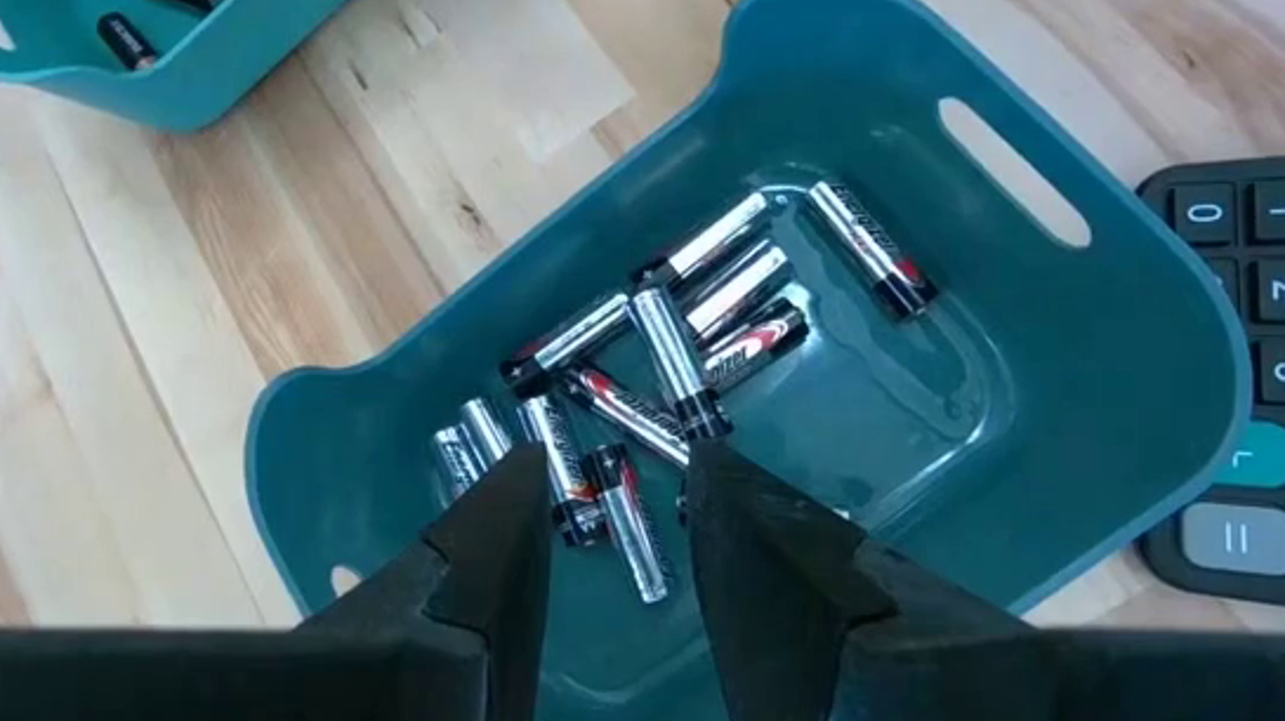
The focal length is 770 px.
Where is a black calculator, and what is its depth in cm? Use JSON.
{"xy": [1215, 552], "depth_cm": 19.4}
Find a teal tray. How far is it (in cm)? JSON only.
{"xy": [1015, 422], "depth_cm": 21.8}
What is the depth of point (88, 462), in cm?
30.7
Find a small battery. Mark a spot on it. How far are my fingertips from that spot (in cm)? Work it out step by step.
Where the fingertips would meet: at (619, 484), depth ≈ 10.9 cm
Small battery: at (904, 290), depth ≈ 22.5 cm
Forward = object depth − fingertip depth = 22.5 − 10.9 = 11.6 cm
Right of the fingertips ≈ 9.5 cm
Down from the fingertips ≈ -3.7 cm
Total distance = √(forward² + right² + down²) = √(11.6² + 9.5² + (-3.7)²) = 15.4 cm
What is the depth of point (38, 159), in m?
0.339
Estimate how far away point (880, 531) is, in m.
0.225
